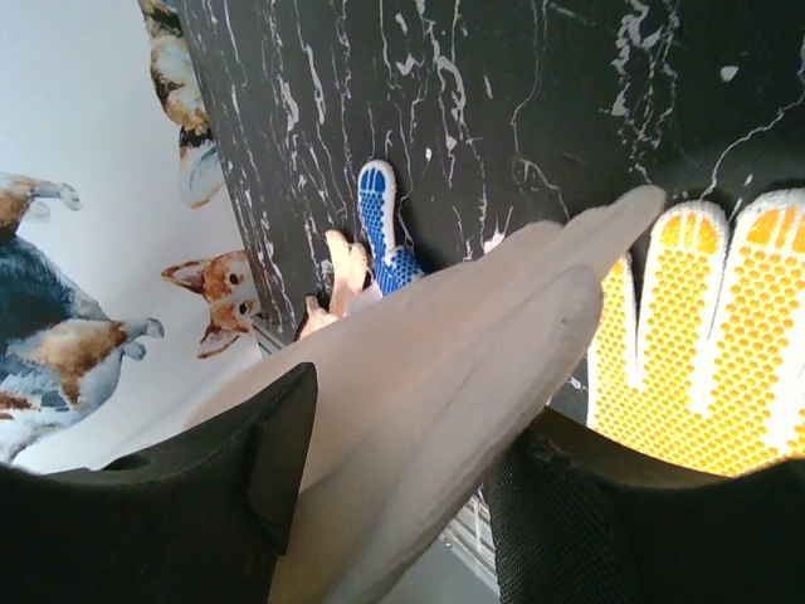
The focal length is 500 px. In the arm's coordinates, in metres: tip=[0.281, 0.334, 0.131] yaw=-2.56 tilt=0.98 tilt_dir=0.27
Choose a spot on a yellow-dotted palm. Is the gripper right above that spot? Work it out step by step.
Yellow-dotted palm: pixel (697, 380)
Where the gripper would land: (616, 268)
Gap right in the image ≈ 0.044 m
Gap up in the image ≈ -0.028 m
Image right, in the arm's axes = (cos(yaw), sin(yaw)) = (cos(-2.56), sin(-2.56)) = (-0.836, -0.549)
Image up, in the arm's axes = (-sin(yaw), cos(yaw)) = (0.549, -0.836)
Move = gap right × image right + gap up × image up = 0.044 × (-0.836, -0.549) + (-0.028) × (0.549, -0.836) = (-0.052, -0.001) m
Goal = tip + move = (0.281, 0.334) + (-0.052, -0.001) = (0.229, 0.333) m
Length of the move = √((-0.052)² + (-0.001)²) = 0.052 m
Lined up (within 0.02 m)? 0.052 ≥ 0.02, so no
